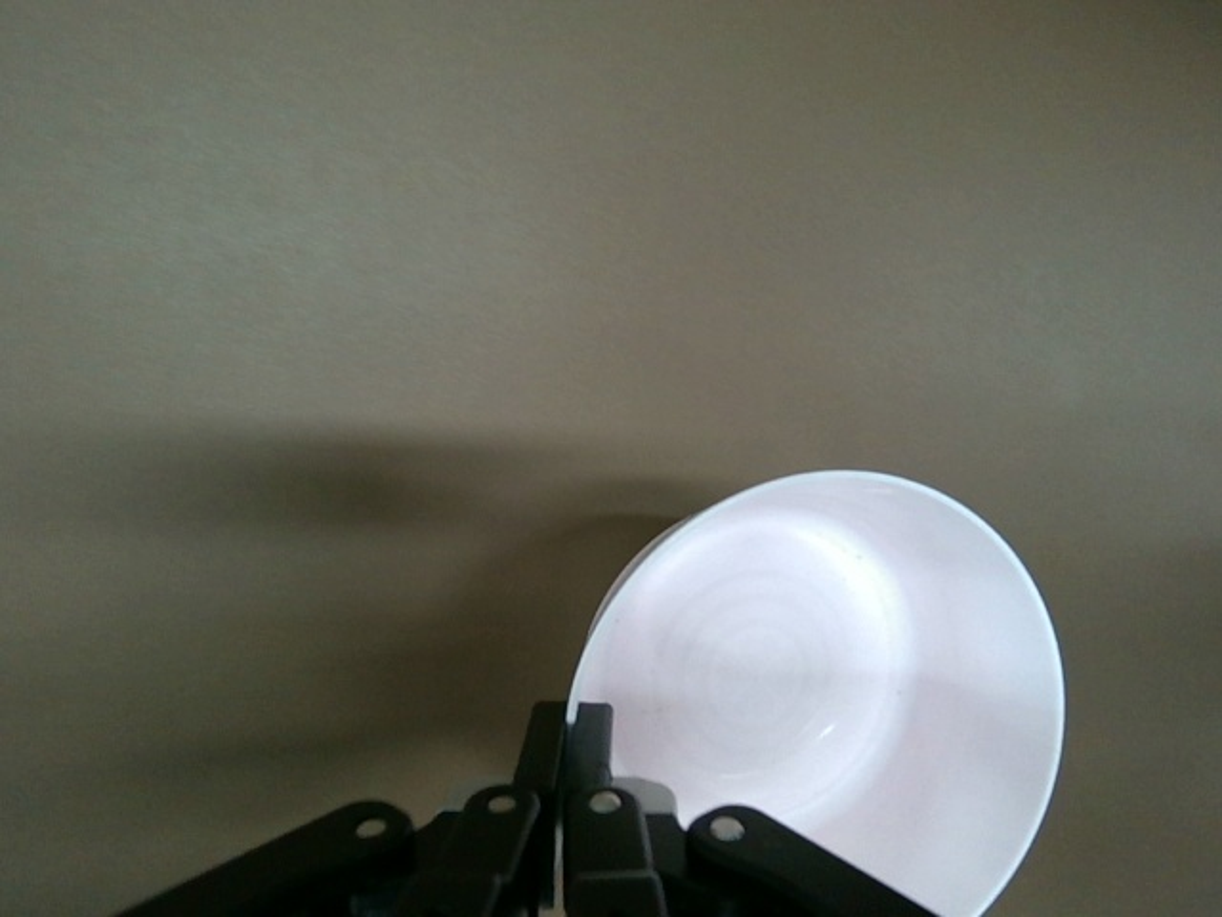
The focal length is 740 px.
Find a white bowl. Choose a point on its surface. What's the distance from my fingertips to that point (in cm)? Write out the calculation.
Where the fingertips would meet: at (570, 746), depth ≈ 16.4 cm
White bowl: at (829, 658), depth ≈ 19.9 cm
Ahead = object depth - fingertip depth = 19.9 - 16.4 = 3.5 cm
Right of the fingertips ≈ 6.8 cm
Down from the fingertips ≈ -1.1 cm
Distance = sqrt(ahead^2 + right^2 + down^2) = sqrt(3.5^2 + 6.8^2 + (-1.1)^2) = 7.7 cm
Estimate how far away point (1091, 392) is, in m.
0.339
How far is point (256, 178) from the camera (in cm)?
22.2
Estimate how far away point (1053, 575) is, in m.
0.347
